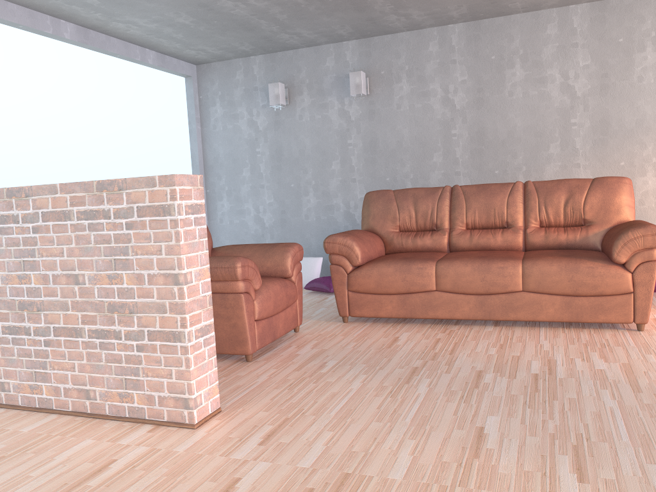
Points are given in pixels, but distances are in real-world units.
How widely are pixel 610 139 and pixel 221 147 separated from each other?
3.91 m

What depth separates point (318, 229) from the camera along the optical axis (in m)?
6.02

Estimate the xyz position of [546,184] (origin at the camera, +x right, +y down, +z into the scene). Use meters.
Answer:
(1.67, -0.47, 4.33)

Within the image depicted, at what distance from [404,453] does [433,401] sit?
1.71ft

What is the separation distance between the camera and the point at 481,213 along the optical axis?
14.4ft

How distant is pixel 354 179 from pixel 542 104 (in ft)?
6.22

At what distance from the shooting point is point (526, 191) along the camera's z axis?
436cm

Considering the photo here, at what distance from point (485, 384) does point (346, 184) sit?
3450 millimetres

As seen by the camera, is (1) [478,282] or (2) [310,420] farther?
(1) [478,282]

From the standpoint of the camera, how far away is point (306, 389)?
278 cm

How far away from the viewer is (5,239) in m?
2.64

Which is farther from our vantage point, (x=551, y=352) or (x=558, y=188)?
(x=558, y=188)

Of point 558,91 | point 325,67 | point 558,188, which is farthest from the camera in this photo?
point 325,67

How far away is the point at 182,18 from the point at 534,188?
3.17 m

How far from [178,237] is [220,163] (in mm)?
4198

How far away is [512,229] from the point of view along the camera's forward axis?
4290mm

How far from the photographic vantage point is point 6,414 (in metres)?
2.67

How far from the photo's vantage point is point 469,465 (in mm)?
1923

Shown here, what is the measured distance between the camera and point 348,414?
7.96 ft

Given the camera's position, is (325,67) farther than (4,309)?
Yes

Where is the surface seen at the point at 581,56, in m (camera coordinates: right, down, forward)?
(2.22, -1.66, 4.97)

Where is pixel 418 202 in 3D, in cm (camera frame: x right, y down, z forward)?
(73, -36, 461)

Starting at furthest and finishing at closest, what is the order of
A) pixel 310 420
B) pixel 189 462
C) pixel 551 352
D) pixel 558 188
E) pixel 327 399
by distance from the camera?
1. pixel 558 188
2. pixel 551 352
3. pixel 327 399
4. pixel 310 420
5. pixel 189 462
